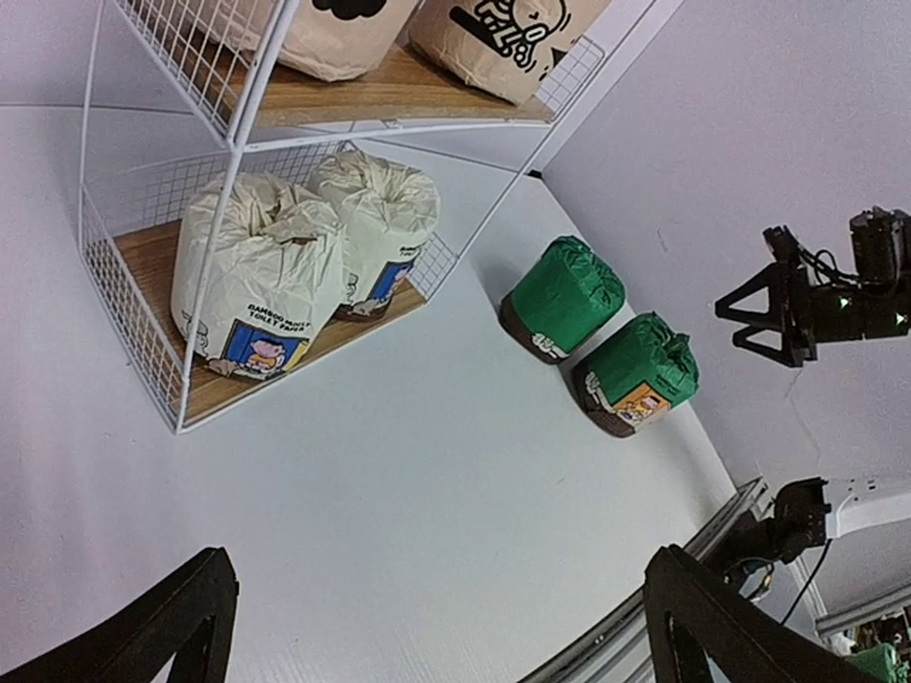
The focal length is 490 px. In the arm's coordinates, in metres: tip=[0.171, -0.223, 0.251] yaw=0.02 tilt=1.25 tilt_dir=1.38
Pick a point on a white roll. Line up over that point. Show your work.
White roll: pixel (380, 248)
Where the gripper would land: (234, 640)
Gap right in the picture ≈ 0.026 m
Gap up in the picture ≈ 0.284 m
Picture right, in the arm's axes = (cos(yaw), sin(yaw)) = (cos(0.02), sin(0.02)) = (1.000, 0.020)
Picture up, in the arm's axes = (-sin(yaw), cos(yaw)) = (-0.020, 1.000)
Move = gap right * picture right + gap up * picture up = 0.026 * (1.000, 0.020) + 0.284 * (-0.020, 1.000) = (0.020, 0.285) m
New position = tip + move = (0.171, -0.223) + (0.020, 0.285) = (0.191, 0.062) m
Length of the move = sqrt(0.020^2 + 0.285^2) = 0.286 m
Lined up to begin with (within 0.02 m)? 0.286 >= 0.02, so no
